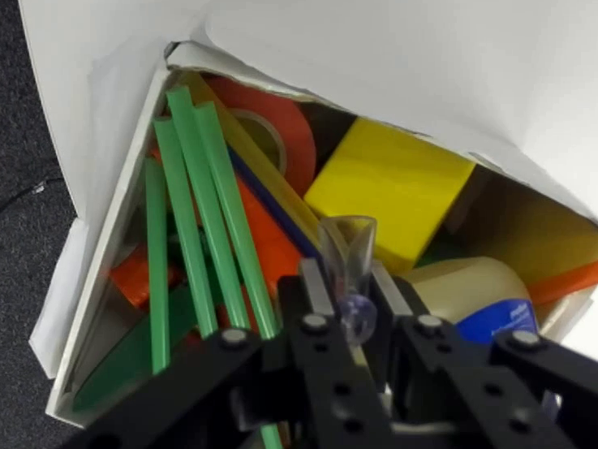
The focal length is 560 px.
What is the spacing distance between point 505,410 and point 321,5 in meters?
0.215

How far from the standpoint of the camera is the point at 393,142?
0.743 ft

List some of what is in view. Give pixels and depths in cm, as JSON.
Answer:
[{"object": "yellow block", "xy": [389, 183], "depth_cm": 22.2}, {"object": "cream-and-blue container", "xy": [462, 286], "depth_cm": 20.8}]

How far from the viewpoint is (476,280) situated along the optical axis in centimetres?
21.1

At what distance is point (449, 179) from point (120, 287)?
5.81 inches

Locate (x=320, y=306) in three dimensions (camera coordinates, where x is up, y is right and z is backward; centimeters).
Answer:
(-2.0, 0.5, -14.0)

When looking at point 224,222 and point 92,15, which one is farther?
point 92,15

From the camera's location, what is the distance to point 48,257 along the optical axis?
1151 mm

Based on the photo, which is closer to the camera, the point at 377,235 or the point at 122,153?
the point at 122,153

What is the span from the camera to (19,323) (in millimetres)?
1231

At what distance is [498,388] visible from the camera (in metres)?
0.102

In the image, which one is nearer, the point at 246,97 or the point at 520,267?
the point at 246,97

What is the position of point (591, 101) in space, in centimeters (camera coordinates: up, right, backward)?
(6.0, 14.1, -29.1)

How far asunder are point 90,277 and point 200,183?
5.9 cm

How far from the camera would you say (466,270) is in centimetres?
21.4

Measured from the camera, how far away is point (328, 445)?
0.082 meters

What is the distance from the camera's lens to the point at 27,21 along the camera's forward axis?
256 mm

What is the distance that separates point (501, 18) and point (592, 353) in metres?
0.215
